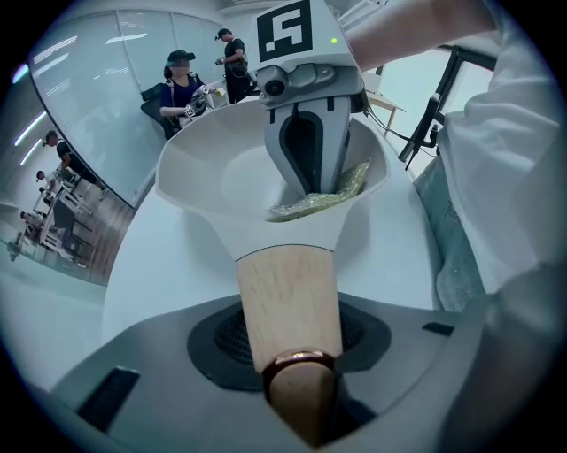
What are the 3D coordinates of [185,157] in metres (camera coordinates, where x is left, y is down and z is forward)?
(0.153, -0.104, 0.166)

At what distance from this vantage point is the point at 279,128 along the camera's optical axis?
0.412 feet

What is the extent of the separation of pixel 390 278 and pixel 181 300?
28.0 cm

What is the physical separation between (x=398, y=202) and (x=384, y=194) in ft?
0.102

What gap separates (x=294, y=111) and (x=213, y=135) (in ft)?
0.542

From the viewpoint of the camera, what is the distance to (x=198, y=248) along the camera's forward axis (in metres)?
0.167

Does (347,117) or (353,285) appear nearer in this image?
(347,117)

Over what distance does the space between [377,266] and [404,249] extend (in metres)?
0.064

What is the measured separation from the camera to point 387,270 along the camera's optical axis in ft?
0.502

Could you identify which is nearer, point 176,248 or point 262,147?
point 176,248

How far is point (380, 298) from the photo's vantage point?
13.6 centimetres

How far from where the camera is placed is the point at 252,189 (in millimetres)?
205

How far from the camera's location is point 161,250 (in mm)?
162

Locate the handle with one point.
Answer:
[287,301]

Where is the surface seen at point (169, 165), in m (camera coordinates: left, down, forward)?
(0.151, -0.078, 0.135)

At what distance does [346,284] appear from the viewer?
0.481ft

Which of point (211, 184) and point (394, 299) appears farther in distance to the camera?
point (211, 184)

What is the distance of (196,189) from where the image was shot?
0.164m
